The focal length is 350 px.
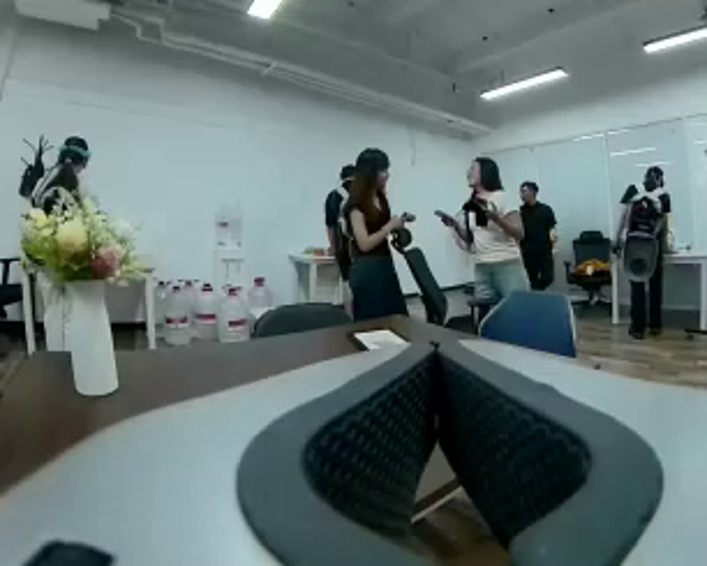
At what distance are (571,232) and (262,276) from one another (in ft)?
12.884

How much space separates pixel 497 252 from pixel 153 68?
3.567 meters

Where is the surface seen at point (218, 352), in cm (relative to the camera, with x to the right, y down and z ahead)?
(-37.2, 20.0, 100.3)

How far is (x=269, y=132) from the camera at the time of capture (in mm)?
3624

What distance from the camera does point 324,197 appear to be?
4083mm

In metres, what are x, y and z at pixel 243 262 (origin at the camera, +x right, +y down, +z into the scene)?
(-1.097, -0.180, 3.572)

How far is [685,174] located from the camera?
9.208 ft

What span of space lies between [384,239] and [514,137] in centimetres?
395.4

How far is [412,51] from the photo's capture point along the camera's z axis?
159.67 inches

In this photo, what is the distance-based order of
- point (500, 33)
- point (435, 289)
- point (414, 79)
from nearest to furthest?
point (435, 289) < point (500, 33) < point (414, 79)

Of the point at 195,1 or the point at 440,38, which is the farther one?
the point at 440,38

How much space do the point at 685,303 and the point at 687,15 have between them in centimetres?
348.8

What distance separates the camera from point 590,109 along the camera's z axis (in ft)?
11.823

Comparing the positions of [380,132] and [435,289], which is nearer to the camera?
[435,289]

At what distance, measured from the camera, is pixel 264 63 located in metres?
3.073

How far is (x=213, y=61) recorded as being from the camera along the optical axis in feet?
10.361

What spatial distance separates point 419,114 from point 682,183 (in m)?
3.576

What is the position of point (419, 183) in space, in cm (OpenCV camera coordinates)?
(92.9, -140.6, 481.5)

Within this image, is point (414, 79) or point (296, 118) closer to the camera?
point (296, 118)

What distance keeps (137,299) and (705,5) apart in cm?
585.6

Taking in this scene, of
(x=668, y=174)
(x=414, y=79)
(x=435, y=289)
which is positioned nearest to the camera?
(x=435, y=289)

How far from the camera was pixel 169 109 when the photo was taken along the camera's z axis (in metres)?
3.075

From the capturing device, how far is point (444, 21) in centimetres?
337.3
